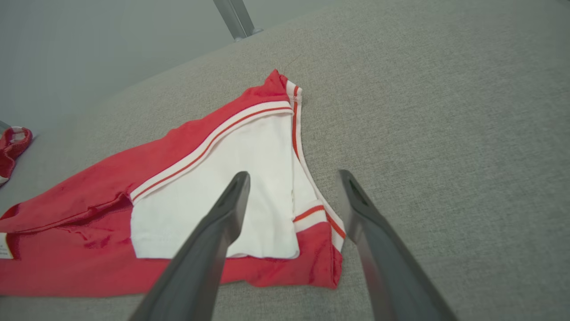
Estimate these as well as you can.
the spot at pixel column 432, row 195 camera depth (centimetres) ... 14.7
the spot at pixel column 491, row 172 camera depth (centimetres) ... 14.3
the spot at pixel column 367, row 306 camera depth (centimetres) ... 12.9
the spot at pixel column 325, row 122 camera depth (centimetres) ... 20.2
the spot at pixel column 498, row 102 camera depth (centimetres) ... 16.5
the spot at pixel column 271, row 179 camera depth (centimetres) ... 17.8
